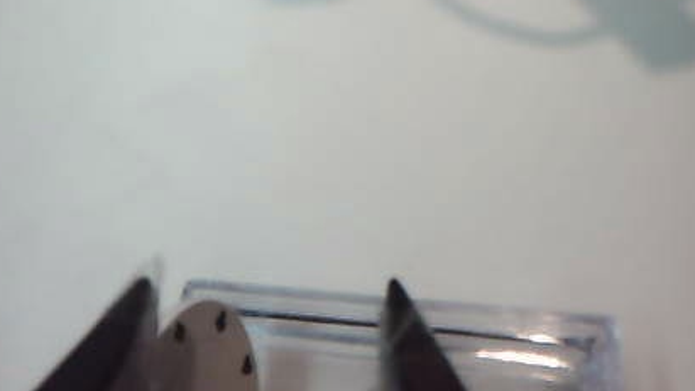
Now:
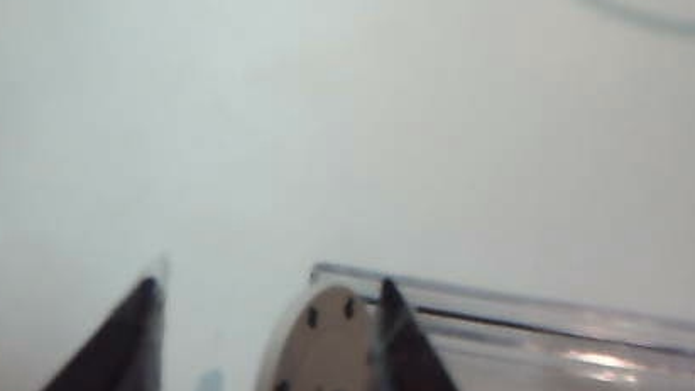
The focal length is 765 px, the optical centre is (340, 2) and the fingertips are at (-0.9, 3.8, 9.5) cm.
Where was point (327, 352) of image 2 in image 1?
[196, 365]
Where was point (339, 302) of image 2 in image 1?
[209, 316]
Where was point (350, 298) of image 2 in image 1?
[223, 312]
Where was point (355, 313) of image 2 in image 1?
[228, 326]
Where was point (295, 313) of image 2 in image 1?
[163, 328]
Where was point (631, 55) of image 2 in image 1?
[501, 66]
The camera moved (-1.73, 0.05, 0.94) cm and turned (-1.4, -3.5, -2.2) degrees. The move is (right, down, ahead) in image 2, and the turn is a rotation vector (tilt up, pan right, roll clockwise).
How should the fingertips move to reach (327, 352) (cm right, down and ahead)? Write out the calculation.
Same point in image 1: (196, 365)
Lens distortion: small
With the camera's turn undone = (196, 365) rotated by (1.4, 3.5, 2.2) degrees = (232, 334)
Disparity in x = 232 - 327 = -95 px
Pixels from centre = 232 - 340 = -108 px
Depth = (focal length × move right - pixels from centre × move ahead) / disparity = (765 × (-1.73) - (-108) × 0.94) / (-95) = (-1323.45 - (-101.52)) / (-95) = -1221.93 / (-95) = 12.9 cm
Right of the camera = (x - centre x) × depth / focal length = (327 - 340) × 12.9 / 765 = -0.2 cm
Down from the camera = (y - centre y) × depth / focal length = (352 - 2) × 12.9 / 765 = 5.9 cm
From the fingertips = (right, down, depth) - fingertips = (-0.2, 5.9, 12.9) - (-0.9, 3.8, 9.5) = (0.7, 2.1, 3.4) cm
Between the fingers? no
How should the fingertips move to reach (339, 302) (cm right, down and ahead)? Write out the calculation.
Same point in image 1: (209, 316)
Lens distortion: small
With the camera's turn undone = (209, 316) rotated by (1.4, 3.5, 2.2) degrees = (246, 287)
Disparity in x = 246 - 339 = -93 px
Pixels from centre = 246 - 340 = -94 px
Depth = (focal length × move right - pixels from centre × move ahead) / disparity = (765 × (-1.73) - (-94) × 0.94) / (-93) = (-1323.45 - (-88.36)) / (-93) = -1235.09 / (-93) = 13.3 cm
Right of the camera = (x - centre x) × depth / focal length = (339 - 340) × 13.3 / 765 = 0.0 cm
Down from the camera = (y - centre y) × depth / focal length = (302 - 2) × 13.3 / 765 = 5.2 cm
From the fingertips = (right, down, depth) - fingertips = (0.0, 5.2, 13.3) - (-0.9, 3.8, 9.5) = (0.9, 1.4, 3.8) cm
Between the fingers? no
